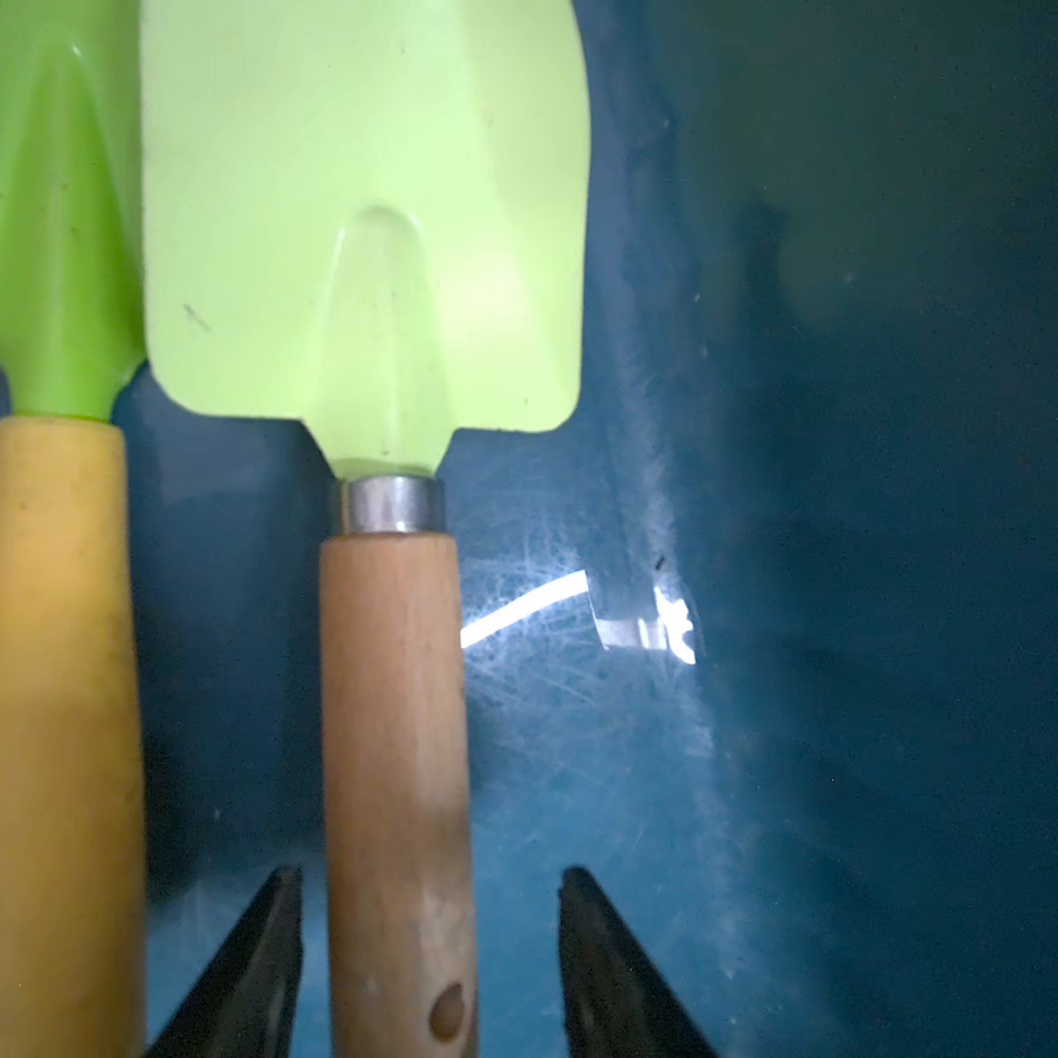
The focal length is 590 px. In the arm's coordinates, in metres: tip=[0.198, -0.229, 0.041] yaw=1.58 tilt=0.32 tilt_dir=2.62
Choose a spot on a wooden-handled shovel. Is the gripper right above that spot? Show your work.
Wooden-handled shovel: at (394, 716)
Spot straight below the gripper: (442, 847)
Offset right in the image ≈ -0.008 m
Offset up in the image ≈ 0.023 m
Image right, in the arm's axes = (cos(yaw), sin(yaw)) = (cos(1.58), sin(1.58)) = (-0.009, 1.000)
Image up, in the arm's axes = (-sin(yaw), cos(yaw)) = (-1.000, -0.009)
Move = offset right × image right + offset up × image up = -0.008 × (-0.009, 1.000) + 0.023 × (-1.000, -0.009) = (-0.023, -0.008) m
Target = tip + move = (0.198, -0.229) + (-0.023, -0.008) = (0.175, -0.237) m
Length of the move = √((-0.023)² + (-0.008)²) = 0.024 m
Lined up (within 0.02 m)? 0.024 ≥ 0.02, so no
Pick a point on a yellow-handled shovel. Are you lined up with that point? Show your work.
Yellow-handled shovel: at (41, 732)
Spot straight below the gripper: (442, 847)
Offset right in the image ≈ -0.056 m
Offset up in the image ≈ 0.026 m
Image right, in the arm's axes = (cos(yaw), sin(yaw)) = (cos(1.58), sin(1.58)) = (-0.009, 1.000)
Image up, in the arm's axes = (-sin(yaw), cos(yaw)) = (-1.000, -0.009)
Move = offset right × image right + offset up × image up = -0.056 × (-0.009, 1.000) + 0.026 × (-1.000, -0.009) = (-0.025, -0.056) m
Target = tip + move = (0.198, -0.229) + (-0.025, -0.056) = (0.173, -0.285) m
Length of the move = √((-0.025)² + (-0.056)²) = 0.061 m
Lined up (within 0.02 m)? 0.061 ≥ 0.02, so no
